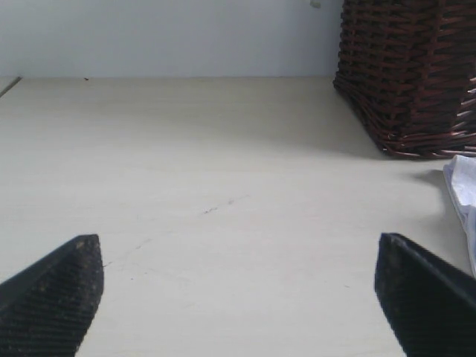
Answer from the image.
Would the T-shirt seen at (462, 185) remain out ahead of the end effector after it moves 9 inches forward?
Yes.
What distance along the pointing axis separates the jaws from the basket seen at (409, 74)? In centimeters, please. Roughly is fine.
31 centimeters.
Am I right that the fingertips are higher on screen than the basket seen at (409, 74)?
No.
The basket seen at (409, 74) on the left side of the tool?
No.
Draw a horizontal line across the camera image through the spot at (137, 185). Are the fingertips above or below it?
Below.
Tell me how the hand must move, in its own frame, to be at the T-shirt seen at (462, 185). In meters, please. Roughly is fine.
Right by 0.25 meters, down by 0.10 meters, forward by 0.27 meters.
